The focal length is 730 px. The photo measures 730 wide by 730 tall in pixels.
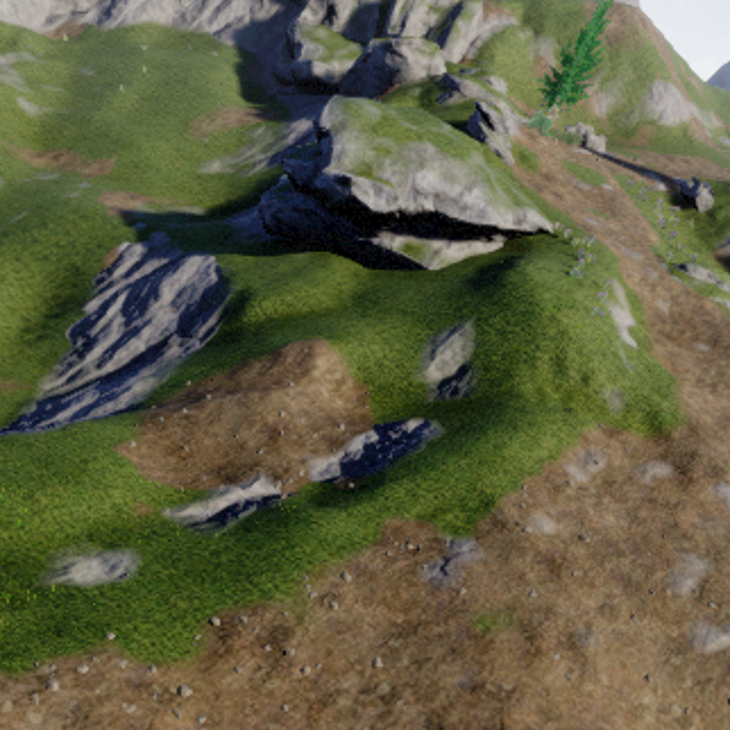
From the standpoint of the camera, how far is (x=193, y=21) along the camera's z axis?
260ft

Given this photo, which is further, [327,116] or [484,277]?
[327,116]

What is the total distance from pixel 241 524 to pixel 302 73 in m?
54.2

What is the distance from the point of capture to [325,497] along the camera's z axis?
82.1 feet

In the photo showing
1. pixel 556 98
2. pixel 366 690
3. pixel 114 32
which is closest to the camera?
pixel 366 690

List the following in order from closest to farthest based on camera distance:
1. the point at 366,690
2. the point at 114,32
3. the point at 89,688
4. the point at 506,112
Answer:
1. the point at 89,688
2. the point at 366,690
3. the point at 506,112
4. the point at 114,32

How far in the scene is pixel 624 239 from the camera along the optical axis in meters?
46.2

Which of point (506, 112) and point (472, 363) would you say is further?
point (506, 112)

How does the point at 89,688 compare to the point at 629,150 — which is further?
the point at 629,150

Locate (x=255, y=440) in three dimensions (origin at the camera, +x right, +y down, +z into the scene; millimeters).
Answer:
(-4401, 3129, 28312)

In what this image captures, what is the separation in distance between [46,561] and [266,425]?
10.6 m

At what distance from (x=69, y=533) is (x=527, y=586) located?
47.2ft

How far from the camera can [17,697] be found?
1495 cm

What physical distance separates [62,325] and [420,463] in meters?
25.8

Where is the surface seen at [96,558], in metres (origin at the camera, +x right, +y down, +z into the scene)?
(-8.23, 5.94, 20.92)

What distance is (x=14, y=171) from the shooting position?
5535cm

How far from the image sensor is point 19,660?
16016 mm

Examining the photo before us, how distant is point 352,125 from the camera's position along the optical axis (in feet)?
133

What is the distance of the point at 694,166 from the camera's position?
66214 millimetres

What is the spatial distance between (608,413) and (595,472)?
4.34 m

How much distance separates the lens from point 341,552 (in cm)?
2155

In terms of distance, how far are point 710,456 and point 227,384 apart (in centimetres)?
1999

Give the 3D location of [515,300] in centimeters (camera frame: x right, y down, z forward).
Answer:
(665, -258, 3431)
